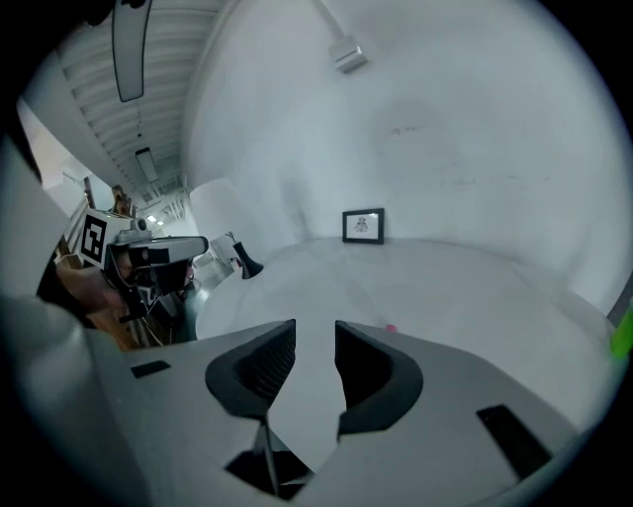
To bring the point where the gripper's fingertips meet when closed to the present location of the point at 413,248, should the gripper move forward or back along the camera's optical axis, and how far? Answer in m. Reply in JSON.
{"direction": "forward", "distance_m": 0.256}

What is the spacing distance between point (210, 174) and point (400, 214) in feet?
4.875

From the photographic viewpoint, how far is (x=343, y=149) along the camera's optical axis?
0.389 m

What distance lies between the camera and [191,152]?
3.887ft

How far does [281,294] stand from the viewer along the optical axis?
1.281 ft

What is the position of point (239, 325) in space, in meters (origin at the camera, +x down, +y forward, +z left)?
(0.190, 0.325, 0.190)

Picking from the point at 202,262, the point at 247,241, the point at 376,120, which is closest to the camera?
the point at 376,120

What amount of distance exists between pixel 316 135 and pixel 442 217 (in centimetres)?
43.8

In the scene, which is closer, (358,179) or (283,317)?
(283,317)

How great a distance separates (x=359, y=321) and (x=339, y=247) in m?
0.309

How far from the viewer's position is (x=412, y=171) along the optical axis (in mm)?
313

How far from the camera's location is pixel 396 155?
318 mm

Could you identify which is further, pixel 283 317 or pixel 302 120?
pixel 302 120

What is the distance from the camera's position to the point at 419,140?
0.862 feet

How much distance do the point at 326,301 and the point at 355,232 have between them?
0.907 feet

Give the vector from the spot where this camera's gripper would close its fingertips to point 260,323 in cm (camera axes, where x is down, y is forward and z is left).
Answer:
(12.0, 20.7, 12.2)

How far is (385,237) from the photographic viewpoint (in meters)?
0.456

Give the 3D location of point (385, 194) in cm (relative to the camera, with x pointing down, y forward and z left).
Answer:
(-15.5, 39.1, -19.7)

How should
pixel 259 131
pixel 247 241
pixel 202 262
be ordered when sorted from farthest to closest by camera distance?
pixel 202 262, pixel 247 241, pixel 259 131

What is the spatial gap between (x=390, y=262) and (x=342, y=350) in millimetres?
315

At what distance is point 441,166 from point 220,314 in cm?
71.5

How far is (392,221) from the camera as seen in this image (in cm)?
41.9

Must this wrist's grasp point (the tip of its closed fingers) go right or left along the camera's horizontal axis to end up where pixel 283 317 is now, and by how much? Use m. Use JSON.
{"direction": "left", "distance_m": 0.066}

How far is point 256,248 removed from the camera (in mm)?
1218

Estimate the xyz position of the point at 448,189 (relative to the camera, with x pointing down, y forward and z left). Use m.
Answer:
(-0.143, 0.277, -0.319)

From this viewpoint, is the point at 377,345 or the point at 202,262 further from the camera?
the point at 202,262

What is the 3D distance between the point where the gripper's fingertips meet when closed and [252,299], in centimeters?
36.6
